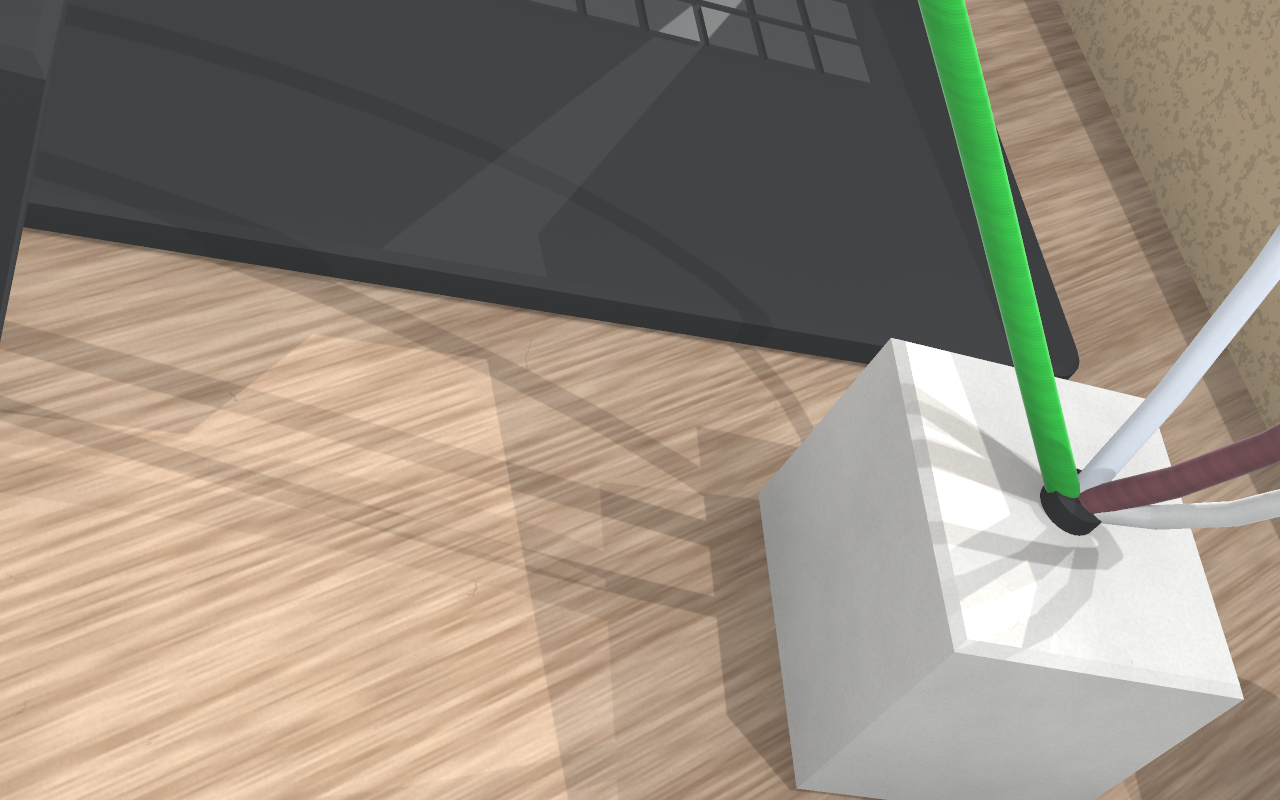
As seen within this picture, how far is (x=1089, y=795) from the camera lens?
1.181ft

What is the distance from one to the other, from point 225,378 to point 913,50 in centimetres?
26.0

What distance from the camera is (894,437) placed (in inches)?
13.30

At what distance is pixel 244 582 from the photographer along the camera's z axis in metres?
0.325

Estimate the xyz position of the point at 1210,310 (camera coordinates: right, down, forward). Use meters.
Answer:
(0.179, -0.028, 0.518)

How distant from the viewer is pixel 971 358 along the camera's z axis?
35.1cm

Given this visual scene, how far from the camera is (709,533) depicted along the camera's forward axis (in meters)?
0.381

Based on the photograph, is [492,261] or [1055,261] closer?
[492,261]

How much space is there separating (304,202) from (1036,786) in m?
0.207

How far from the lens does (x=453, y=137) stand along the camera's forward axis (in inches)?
15.99

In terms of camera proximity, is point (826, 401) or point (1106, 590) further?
point (826, 401)

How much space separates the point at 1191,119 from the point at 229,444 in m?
0.339

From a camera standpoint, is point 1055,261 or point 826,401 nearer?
point 826,401

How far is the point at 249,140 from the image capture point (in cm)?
37.8

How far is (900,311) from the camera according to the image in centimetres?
43.7

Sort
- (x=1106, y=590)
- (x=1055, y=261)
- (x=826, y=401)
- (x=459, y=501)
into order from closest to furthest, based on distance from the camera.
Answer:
(x=1106, y=590) → (x=459, y=501) → (x=826, y=401) → (x=1055, y=261)

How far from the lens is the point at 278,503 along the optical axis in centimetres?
33.9

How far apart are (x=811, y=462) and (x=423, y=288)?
0.099m

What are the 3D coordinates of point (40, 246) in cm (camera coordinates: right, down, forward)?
(-12.8, -3.3, 35.2)

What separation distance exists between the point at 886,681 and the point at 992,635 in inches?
1.03

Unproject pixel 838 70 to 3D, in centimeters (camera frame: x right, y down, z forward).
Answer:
(5.9, -9.8, 48.9)

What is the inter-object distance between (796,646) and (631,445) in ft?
0.206

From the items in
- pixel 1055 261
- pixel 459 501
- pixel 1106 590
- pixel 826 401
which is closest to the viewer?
pixel 1106 590
